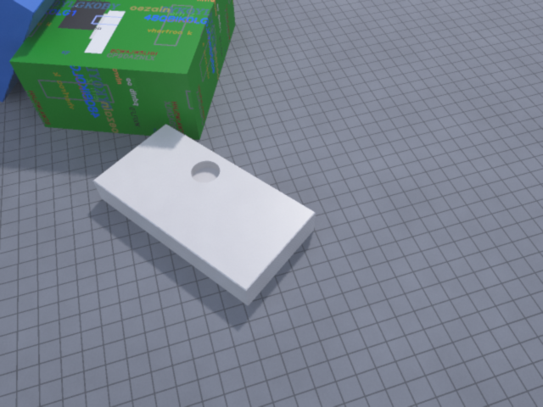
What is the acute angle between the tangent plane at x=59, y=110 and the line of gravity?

0 degrees

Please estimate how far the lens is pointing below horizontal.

53 degrees

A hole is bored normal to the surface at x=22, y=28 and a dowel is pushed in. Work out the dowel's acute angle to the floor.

1 degree

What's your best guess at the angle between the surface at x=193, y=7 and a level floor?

0 degrees

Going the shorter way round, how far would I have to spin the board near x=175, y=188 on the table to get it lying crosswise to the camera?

38 degrees

